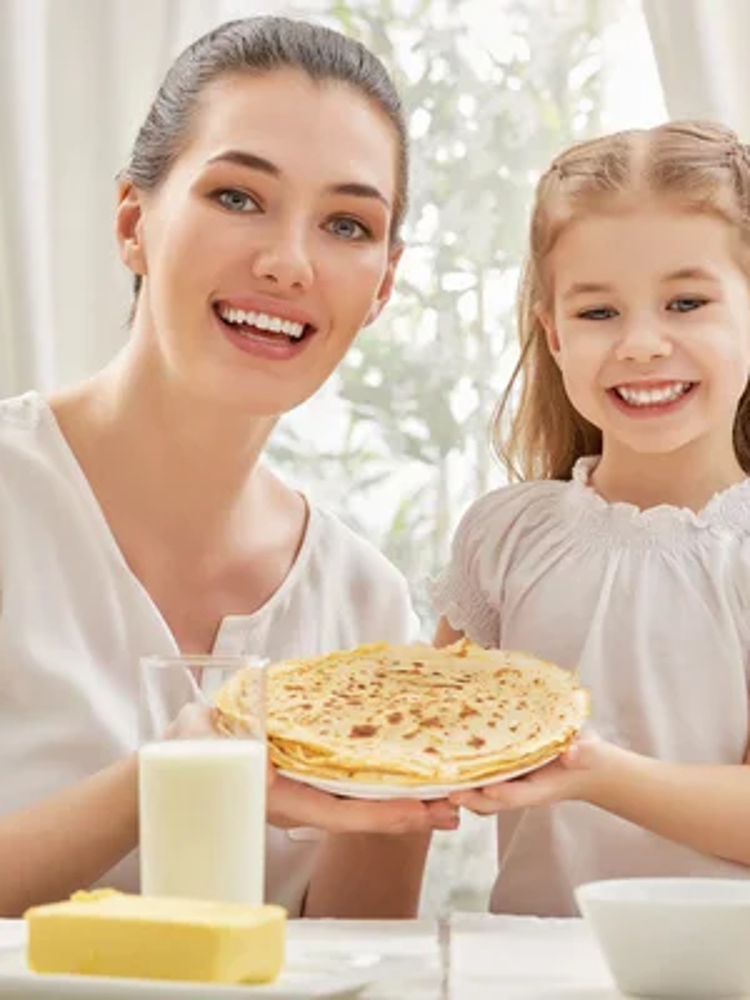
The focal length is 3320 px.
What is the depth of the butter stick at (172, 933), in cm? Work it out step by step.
Edges: (27, 930), (285, 945)
Actual size ≈ 10.5 cm
Apparent size = √((285 − 27)² + (945 − 930)²) = 258 px
Distance = focal length × actual size ÷ apparent size = 3320 × 10.5 ÷ 258 = 135.1 cm
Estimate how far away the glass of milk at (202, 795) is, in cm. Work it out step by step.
Edges: (202, 657), (202, 900)
Actual size ≈ 10.9 cm
Apparent size = 900 − 657 = 243 px
Distance = focal length × actual size ÷ apparent size = 3320 × 10.9 ÷ 243 = 148.9 cm
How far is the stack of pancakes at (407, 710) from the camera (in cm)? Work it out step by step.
Edges: (263, 724), (589, 714)
Actual size ≈ 16.9 cm
Apparent size = √((589 − 263)² + (724 − 714)²) = 326 px
Distance = focal length × actual size ÷ apparent size = 3320 × 16.9 ÷ 326 = 172.1 cm
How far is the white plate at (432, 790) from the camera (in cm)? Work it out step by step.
Edges: (278, 773), (554, 758)
Actual size ≈ 13.6 cm
Apparent size = √((554 − 278)² + (773 − 758)²) = 276 px
Distance = focal length × actual size ÷ apparent size = 3320 × 13.6 ÷ 276 = 163.6 cm
